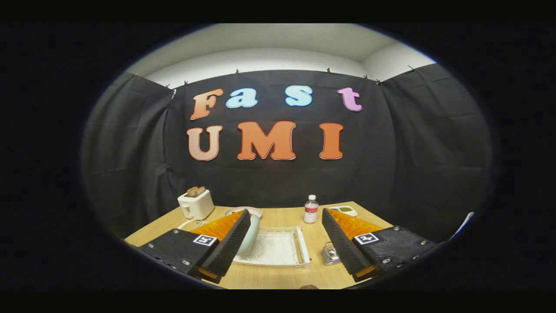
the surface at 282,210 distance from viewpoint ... 78 centimetres
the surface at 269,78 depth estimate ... 82 centimetres
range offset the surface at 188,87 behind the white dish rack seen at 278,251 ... 43 centimetres
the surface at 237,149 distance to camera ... 85 centimetres
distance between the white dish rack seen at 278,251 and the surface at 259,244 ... 8 centimetres
